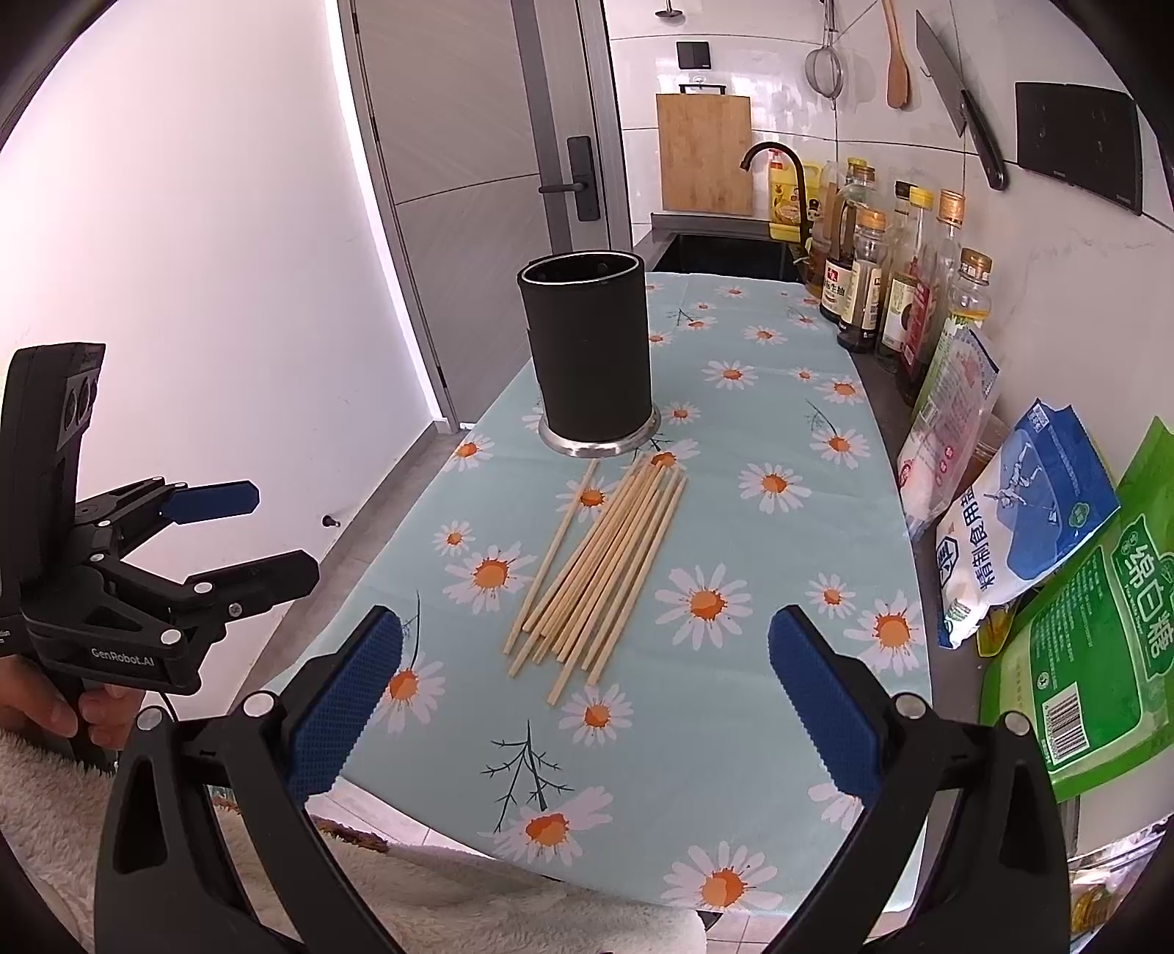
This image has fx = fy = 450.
Quick check: width of the black cylindrical holder (inches)?
=> Probably around 3.9 inches.
I want the one farther from the camera, the dark tap or the black cylindrical holder.
=> The dark tap.
Calculate the distance from the black cylindrical holder at (585, 303) to the cutting board at (706, 137). Answer in inches.
=> Roughly 40.8 inches in a straight line.
Can you tell how far the cutting board is from the camera (inches)?
=> I'd say 35.4 inches.
